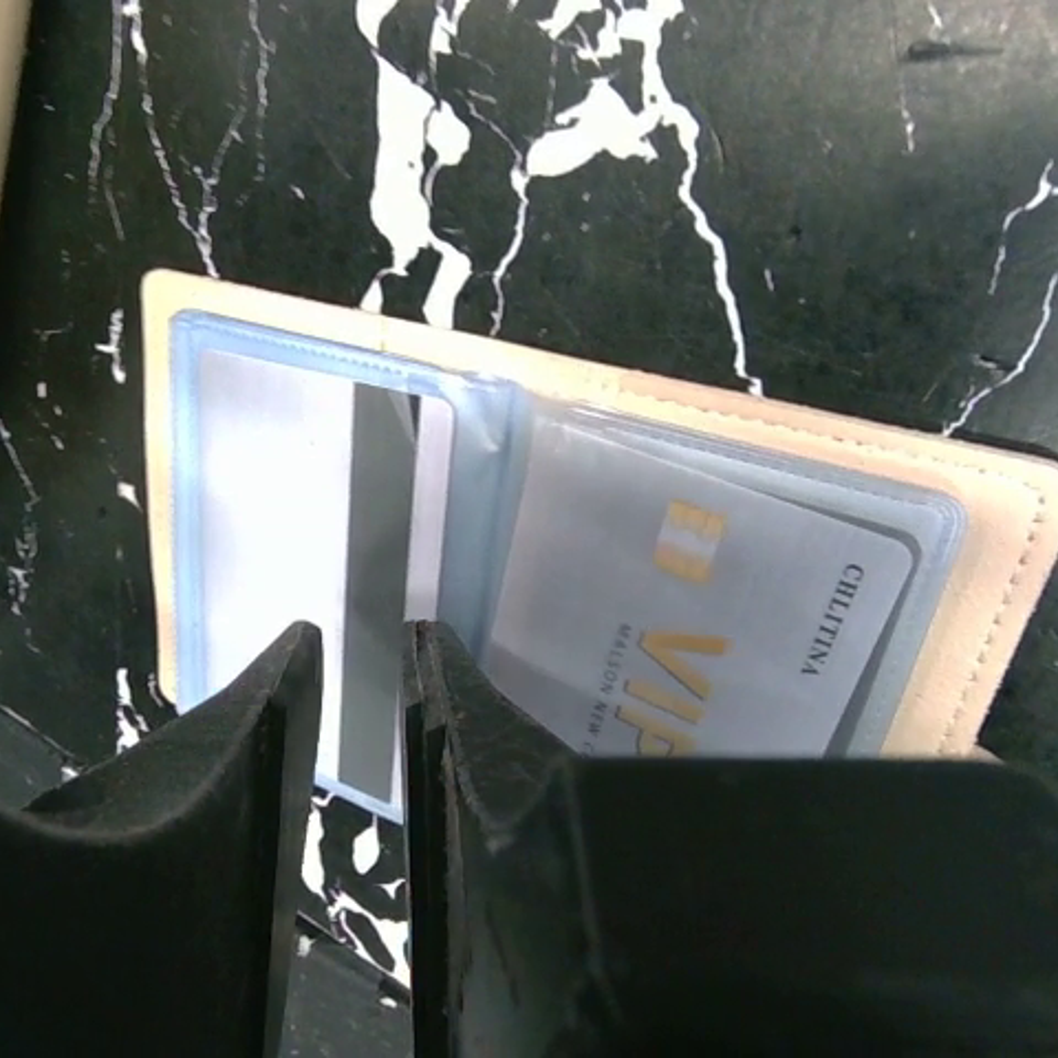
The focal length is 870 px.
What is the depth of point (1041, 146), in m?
0.097
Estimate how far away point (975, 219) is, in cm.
10.2
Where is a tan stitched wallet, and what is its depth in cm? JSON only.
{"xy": [1015, 497], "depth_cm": 10.8}
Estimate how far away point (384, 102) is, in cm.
13.7
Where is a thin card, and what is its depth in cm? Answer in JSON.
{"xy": [682, 616], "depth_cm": 13.1}
